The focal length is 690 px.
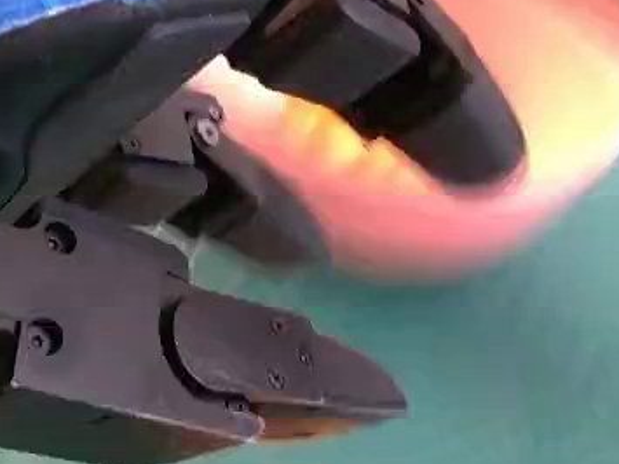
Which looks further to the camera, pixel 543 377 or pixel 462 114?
pixel 543 377

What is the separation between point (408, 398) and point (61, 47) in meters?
0.26

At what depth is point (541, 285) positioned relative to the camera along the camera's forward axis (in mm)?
346

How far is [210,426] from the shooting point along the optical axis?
81 mm

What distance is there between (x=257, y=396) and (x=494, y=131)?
0.293 ft

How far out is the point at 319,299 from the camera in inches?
12.69

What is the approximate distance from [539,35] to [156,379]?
32.1cm

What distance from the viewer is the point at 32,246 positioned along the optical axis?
0.238 ft

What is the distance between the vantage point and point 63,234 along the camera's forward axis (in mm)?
80

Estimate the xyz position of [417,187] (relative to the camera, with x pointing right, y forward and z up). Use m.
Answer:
(0.042, 0.277, 0.017)

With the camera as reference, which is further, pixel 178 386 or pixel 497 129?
pixel 497 129

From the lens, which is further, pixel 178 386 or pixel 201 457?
pixel 201 457

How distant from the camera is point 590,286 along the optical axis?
1.145ft

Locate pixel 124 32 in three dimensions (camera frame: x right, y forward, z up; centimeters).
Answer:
(-1.7, 6.3, 1.9)

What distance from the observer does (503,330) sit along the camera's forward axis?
1.064 feet

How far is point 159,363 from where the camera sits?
7.9cm

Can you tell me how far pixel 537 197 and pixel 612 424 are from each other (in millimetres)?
102

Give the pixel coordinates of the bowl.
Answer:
[536, 96]
